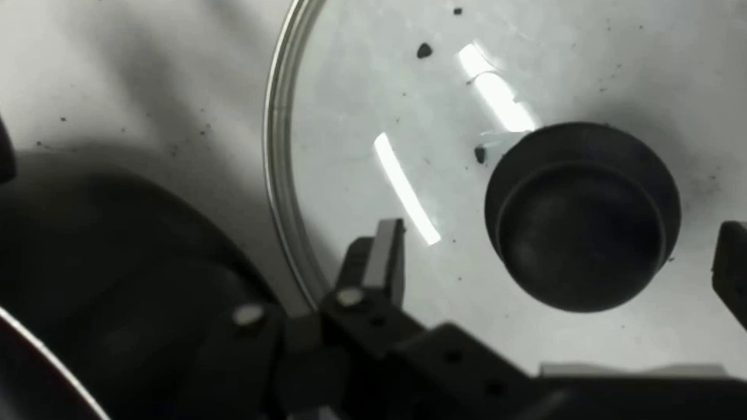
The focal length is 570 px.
(1) Suppose the picture is mirrored left-to-right. Is the round black knob then to the right or left of the lid?
Solution: Right
(2) If x runs from the photo's left edge rightward, is the lid's x minus the round black knob's x positive?
Solution: Yes
(3) In a Cartesian frame with y pointing up over the image, would subtracting the y of the round black knob from the y of the lid give a positive or negative number?
Solution: Positive
(4) If you convert top-origin pixel y to y-up coordinates using y' = height - y, which has the larger y', the round black knob or the lid?
Solution: The lid
